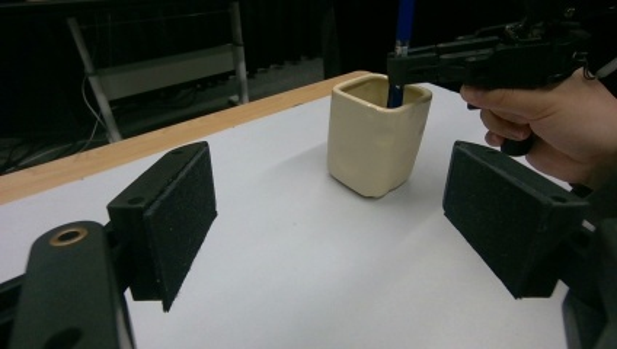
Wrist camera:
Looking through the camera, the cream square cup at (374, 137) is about 29.7 cm away.
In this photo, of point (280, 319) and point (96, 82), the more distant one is point (96, 82).
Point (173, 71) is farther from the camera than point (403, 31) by 137.6 cm.
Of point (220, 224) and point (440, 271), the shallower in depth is point (440, 271).
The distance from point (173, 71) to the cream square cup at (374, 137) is 163.3 cm.
